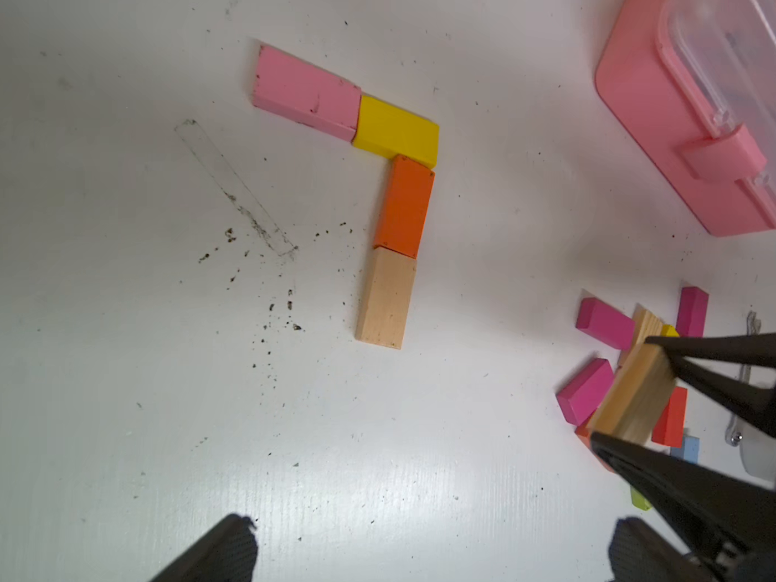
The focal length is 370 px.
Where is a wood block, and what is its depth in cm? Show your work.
Location: (390, 274)
Edge pixels: (377, 344), (394, 252)
Span in the image = √((394 - 377)² + (344 - 252)²) = 94 px
Actual span ≈ 5.8 cm
Distance = focal length · actual span / span in the image = 370 · 5.8 / 94 = 22.8 cm
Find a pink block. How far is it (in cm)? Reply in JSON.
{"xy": [298, 92], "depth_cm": 21.9}
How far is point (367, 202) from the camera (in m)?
0.253
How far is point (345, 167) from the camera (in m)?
0.246
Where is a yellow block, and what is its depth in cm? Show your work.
Location: (394, 133)
Edge pixels: (358, 120), (437, 147)
Span in the image = √((437 - 358)² + (147 - 120)²) = 83 px
Actual span ≈ 5.5 cm
Distance = focal length · actual span / span in the image = 370 · 5.5 / 83 = 24.5 cm
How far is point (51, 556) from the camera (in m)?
0.181
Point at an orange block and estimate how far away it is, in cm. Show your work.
Location: (405, 207)
Edge pixels: (394, 251), (415, 161)
Span in the image = √((415 - 394)² + (251 - 161)²) = 92 px
Actual span ≈ 6.1 cm
Distance = focal length · actual span / span in the image = 370 · 6.1 / 92 = 24.5 cm
